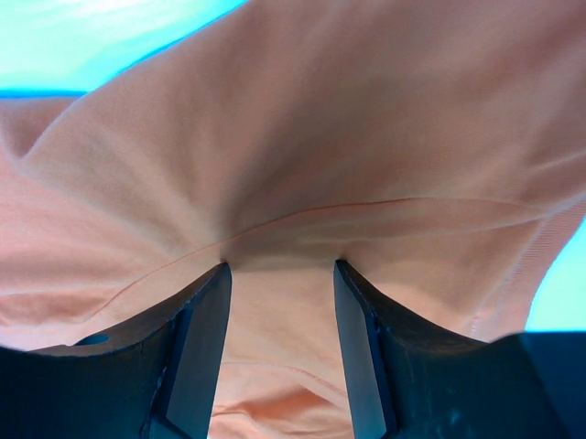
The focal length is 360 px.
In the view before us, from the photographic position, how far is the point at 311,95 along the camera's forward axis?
0.098 metres

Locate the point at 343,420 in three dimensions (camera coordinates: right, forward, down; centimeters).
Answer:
(3.2, 23.7, 13.1)

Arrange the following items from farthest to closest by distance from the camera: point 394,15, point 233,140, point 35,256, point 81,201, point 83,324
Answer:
point 83,324
point 35,256
point 81,201
point 233,140
point 394,15

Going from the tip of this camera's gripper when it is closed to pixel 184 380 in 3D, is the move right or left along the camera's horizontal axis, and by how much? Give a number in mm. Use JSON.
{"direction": "left", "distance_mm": 21}

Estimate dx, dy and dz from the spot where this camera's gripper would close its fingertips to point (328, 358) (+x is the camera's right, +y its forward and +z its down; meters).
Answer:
(0.023, 0.044, 0.053)

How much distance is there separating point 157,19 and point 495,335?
0.590 ft

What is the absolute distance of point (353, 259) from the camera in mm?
141

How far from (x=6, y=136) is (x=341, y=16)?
0.109 meters

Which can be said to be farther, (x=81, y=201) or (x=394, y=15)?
(x=81, y=201)

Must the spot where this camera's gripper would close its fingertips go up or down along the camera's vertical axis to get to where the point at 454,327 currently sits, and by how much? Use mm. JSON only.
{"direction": "down", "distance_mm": 28}

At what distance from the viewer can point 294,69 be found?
0.307ft

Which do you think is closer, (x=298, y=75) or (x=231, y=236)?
(x=298, y=75)

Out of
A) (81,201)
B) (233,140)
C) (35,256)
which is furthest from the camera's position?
(35,256)

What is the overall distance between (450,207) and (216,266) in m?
0.087

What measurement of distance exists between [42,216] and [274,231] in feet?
0.303

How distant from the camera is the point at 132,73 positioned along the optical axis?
0.099 metres

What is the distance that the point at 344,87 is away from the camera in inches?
3.81

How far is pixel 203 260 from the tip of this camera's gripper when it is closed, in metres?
0.034

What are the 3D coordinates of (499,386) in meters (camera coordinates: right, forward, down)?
(0.020, 0.035, 0.016)

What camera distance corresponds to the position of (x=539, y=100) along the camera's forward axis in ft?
0.310

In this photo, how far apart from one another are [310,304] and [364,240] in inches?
1.90

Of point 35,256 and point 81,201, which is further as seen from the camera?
point 35,256

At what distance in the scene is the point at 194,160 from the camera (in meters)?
0.116

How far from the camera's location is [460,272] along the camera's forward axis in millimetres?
139

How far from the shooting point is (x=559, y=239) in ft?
0.413

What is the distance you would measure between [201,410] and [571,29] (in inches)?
5.30

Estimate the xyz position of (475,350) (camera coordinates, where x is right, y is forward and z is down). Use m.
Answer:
(0.020, 0.039, 0.014)
